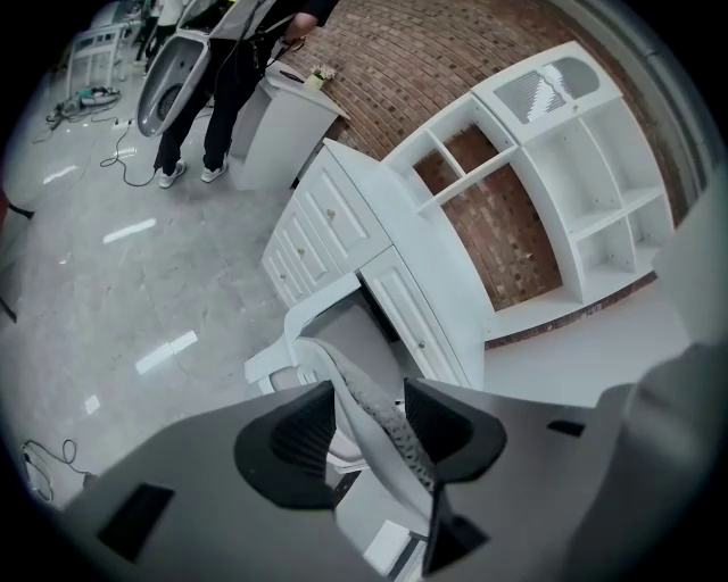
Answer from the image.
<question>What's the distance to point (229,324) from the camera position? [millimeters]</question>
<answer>approx. 667 millimeters</answer>
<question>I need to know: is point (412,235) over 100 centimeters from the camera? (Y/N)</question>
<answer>N</answer>
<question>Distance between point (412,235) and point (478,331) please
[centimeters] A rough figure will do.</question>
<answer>approx. 54 centimeters</answer>
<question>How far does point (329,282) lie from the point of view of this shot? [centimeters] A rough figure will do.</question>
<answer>approx. 64 centimeters</answer>
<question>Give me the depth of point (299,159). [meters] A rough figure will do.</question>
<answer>approx. 1.00 meters</answer>
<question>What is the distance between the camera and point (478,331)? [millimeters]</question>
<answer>approx. 703 millimeters</answer>
